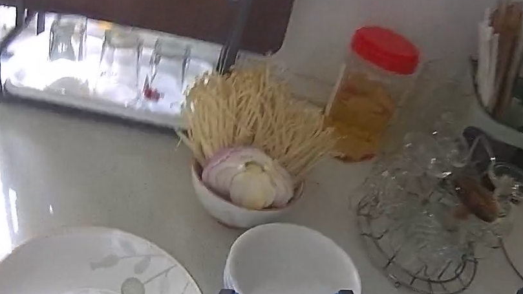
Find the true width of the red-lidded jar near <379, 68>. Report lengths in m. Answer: approximately 0.088m
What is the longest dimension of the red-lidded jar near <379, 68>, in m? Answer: approximately 0.185m
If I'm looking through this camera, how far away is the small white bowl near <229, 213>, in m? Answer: approximately 0.456m
